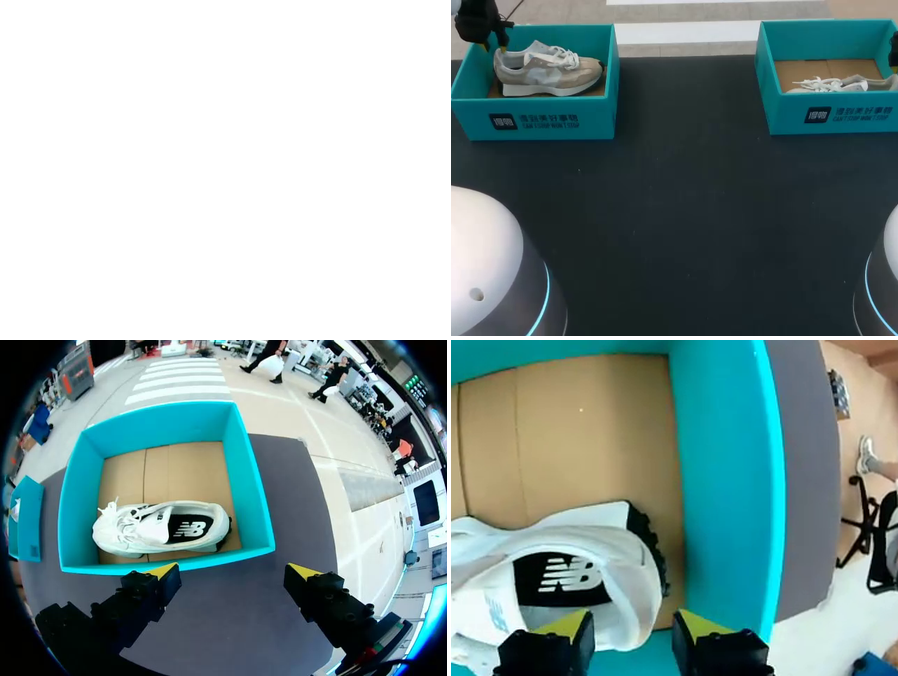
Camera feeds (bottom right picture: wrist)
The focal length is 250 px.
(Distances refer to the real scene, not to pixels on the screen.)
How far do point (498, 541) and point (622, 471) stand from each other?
0.397 ft

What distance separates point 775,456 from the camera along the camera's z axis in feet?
0.336

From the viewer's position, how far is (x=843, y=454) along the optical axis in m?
1.256

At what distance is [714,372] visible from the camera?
134mm

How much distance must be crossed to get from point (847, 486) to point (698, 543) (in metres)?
1.530

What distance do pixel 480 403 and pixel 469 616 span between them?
7.50 inches

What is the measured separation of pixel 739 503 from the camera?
135 millimetres

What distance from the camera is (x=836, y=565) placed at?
134.5 centimetres

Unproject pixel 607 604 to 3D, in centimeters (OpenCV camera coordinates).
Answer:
(-5.0, 7.5, 17.9)

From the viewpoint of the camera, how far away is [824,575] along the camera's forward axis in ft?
1.043

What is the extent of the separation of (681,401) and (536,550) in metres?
0.161

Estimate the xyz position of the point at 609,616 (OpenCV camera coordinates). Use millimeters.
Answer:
(-45, 78, 164)

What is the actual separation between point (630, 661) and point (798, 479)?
265 mm

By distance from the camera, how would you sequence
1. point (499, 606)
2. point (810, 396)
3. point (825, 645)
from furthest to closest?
point (825, 645)
point (810, 396)
point (499, 606)

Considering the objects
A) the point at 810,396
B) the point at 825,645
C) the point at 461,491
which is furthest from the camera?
the point at 825,645

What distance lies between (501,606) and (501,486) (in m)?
0.124

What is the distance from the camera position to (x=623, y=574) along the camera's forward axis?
125 millimetres

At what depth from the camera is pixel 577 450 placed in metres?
0.205

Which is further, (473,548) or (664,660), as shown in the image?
(664,660)

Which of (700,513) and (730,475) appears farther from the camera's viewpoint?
(700,513)

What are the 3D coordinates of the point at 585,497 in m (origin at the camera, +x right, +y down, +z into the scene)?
(-0.078, -0.009, 0.212)

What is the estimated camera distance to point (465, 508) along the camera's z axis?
18.0cm

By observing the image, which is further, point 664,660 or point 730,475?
point 664,660
